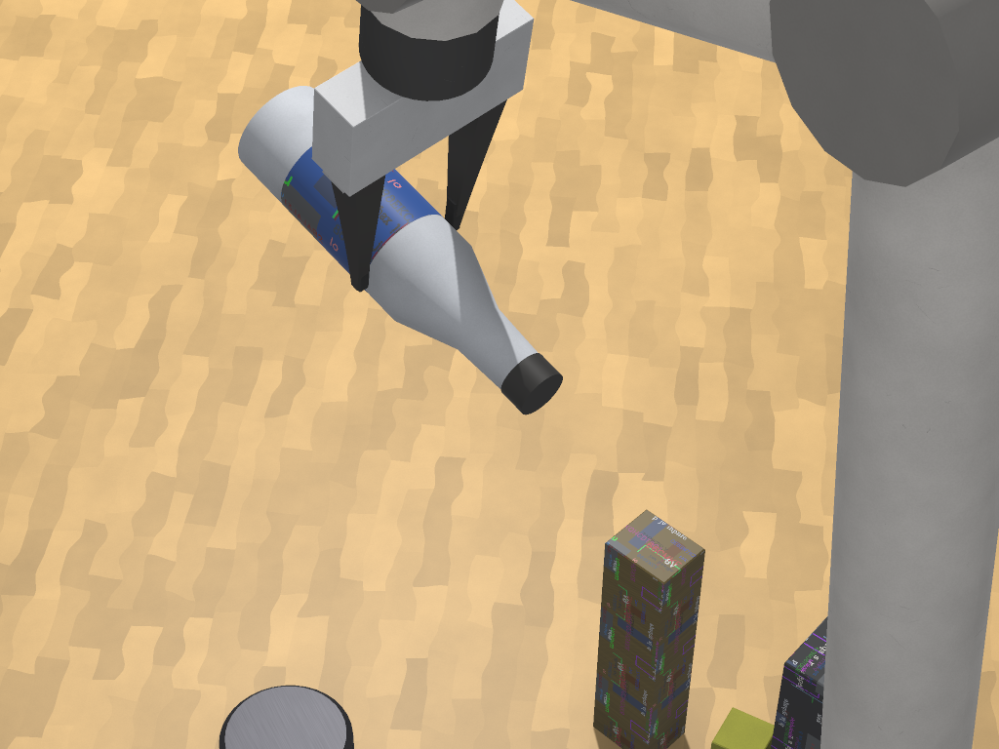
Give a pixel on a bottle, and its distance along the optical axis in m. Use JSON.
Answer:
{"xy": [403, 254], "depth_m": 1.196}

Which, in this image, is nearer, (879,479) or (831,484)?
(879,479)

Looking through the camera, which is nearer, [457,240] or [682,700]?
[457,240]

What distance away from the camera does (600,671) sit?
1.39 m

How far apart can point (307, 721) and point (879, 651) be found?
1.754 ft

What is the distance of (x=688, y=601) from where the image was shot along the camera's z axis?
52.15 inches

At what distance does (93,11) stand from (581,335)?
612 millimetres

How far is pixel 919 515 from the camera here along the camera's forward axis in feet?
2.94

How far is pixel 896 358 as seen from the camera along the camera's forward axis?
850 mm

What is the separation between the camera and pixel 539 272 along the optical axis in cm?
175.5

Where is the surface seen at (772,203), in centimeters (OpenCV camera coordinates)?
(22.7, -14.2, 181.9)

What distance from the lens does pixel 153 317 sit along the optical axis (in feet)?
5.62

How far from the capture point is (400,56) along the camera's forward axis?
1.04 m

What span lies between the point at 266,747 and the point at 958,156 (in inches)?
29.88

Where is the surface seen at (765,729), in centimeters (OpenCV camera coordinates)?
(17.0, 22.7, 139.6)

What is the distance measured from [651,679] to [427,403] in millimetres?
371

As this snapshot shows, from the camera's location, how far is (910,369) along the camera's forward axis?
0.85 metres

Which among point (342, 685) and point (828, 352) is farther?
point (828, 352)
